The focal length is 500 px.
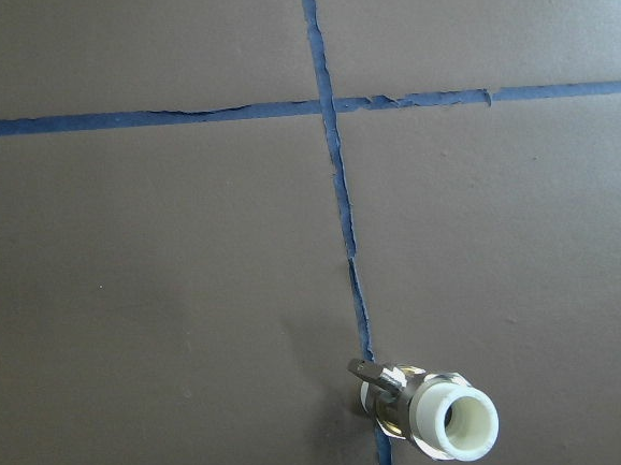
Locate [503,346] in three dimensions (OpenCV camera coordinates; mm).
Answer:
(134, 79, 346)

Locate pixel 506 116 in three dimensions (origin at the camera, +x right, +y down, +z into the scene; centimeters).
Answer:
(14.7, -8.7, 37.5)

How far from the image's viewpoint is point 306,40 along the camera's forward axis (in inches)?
13.64

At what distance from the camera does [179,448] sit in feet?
0.944

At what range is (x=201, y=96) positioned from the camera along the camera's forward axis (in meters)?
0.323

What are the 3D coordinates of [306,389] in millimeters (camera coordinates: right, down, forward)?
(-2, 97, 310)

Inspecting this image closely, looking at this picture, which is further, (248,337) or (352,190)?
(352,190)

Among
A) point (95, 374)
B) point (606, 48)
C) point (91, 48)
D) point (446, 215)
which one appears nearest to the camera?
point (95, 374)

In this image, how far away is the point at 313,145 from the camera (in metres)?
0.336

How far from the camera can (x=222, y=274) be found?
30.9 cm

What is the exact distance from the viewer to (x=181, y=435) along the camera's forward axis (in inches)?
11.38

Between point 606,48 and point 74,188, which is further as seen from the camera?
point 606,48

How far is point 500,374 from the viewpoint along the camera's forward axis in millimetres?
342

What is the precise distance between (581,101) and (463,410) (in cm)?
28.1

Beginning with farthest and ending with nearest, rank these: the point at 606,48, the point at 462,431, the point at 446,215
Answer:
the point at 606,48, the point at 446,215, the point at 462,431

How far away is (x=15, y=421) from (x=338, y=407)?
0.183m

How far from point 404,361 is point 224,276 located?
130 millimetres

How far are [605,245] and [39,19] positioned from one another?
0.421 meters

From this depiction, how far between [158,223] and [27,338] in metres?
0.096

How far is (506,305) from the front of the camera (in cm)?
35.1

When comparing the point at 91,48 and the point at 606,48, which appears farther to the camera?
the point at 606,48

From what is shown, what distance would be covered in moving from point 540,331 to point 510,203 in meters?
0.094

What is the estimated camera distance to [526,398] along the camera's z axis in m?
0.343
